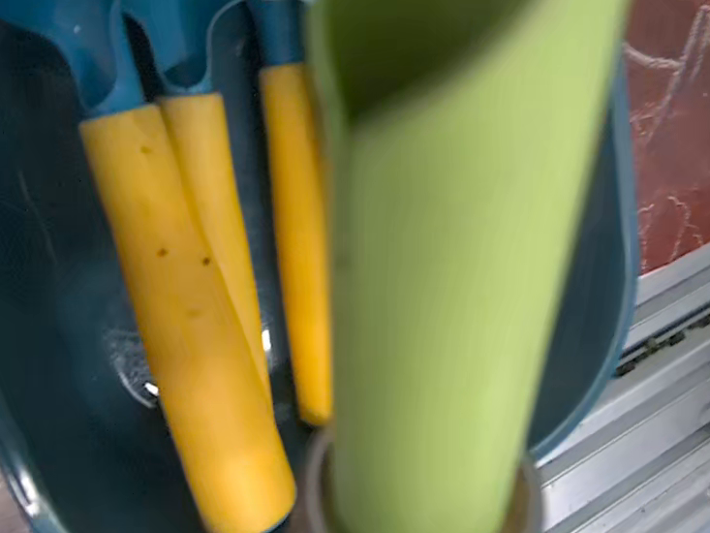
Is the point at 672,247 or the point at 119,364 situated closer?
the point at 119,364

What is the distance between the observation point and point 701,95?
272mm

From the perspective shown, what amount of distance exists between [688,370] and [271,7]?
24.4cm

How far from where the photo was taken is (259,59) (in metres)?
0.192

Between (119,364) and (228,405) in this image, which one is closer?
(228,405)

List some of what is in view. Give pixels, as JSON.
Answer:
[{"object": "light green rake", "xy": [464, 158]}]

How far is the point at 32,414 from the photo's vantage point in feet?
0.435

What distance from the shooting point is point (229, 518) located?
0.163 m

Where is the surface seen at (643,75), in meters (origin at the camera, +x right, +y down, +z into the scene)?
(0.117, -0.072, 0.258)

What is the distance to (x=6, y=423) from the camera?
12.8cm

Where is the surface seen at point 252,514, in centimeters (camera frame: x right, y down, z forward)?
(-2.5, 5.8, 16.4)

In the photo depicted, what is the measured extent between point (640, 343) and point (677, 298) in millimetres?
27

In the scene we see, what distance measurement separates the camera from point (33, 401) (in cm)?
13.5

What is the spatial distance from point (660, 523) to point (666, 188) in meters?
0.153

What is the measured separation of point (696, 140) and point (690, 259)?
0.166ft

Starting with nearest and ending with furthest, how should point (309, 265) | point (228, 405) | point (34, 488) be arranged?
point (34, 488) < point (228, 405) < point (309, 265)

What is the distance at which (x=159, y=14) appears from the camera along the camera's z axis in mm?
159

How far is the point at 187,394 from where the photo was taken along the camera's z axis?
15.5cm
